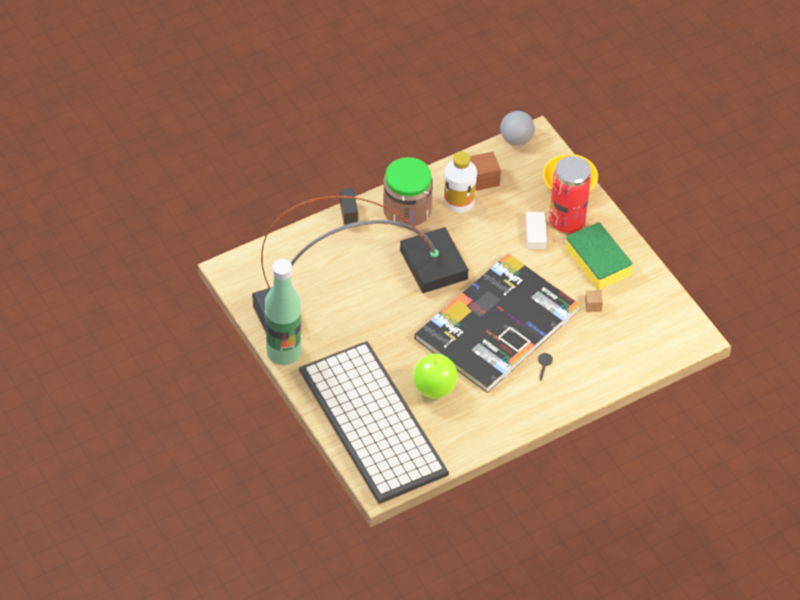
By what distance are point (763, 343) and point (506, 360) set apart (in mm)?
1376

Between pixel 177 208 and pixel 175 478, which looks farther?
pixel 177 208

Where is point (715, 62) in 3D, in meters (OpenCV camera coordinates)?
(0.741, -0.558, 6.253)

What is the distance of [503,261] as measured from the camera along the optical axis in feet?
15.238

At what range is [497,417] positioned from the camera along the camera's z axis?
14.631 ft

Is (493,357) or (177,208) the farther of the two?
(177,208)

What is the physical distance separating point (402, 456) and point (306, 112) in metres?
1.887

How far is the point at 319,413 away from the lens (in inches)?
175.46

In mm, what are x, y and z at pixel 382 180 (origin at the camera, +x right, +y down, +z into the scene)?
(-39, -270, 6008)

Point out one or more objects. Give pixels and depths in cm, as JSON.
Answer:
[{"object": "block", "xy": [536, 231], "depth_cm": 468.0}, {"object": "bottle", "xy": [460, 183], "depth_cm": 466.8}]

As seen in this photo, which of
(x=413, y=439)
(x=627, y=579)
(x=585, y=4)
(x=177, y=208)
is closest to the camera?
(x=413, y=439)

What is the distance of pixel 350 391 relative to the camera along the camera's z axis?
4.465 m

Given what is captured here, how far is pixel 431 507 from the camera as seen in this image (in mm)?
5472

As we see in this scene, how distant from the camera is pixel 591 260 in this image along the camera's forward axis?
4.628 metres

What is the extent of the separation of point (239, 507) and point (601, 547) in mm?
744

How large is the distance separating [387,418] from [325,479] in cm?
109.8

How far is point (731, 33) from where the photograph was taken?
6.312m

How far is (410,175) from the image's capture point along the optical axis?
15.265 feet
